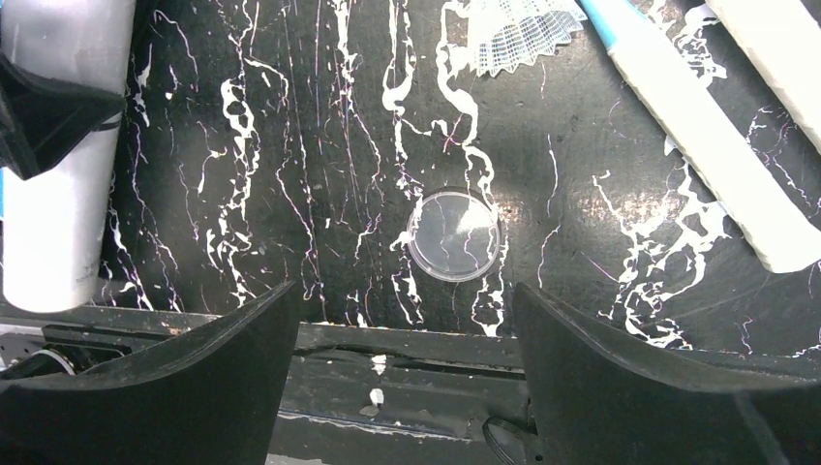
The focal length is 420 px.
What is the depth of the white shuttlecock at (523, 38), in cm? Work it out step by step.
Physical size ≈ 6.0 cm
Endpoints: (468, 38), (570, 38)
Size in pixels = 570 - 468 = 102 px
Distance from the camera = focal length * physical size / size in pixels = 420 * 6.0 / 102 = 24.7 cm
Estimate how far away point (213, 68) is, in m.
0.314
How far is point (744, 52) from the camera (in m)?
0.225
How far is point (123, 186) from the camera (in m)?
0.373
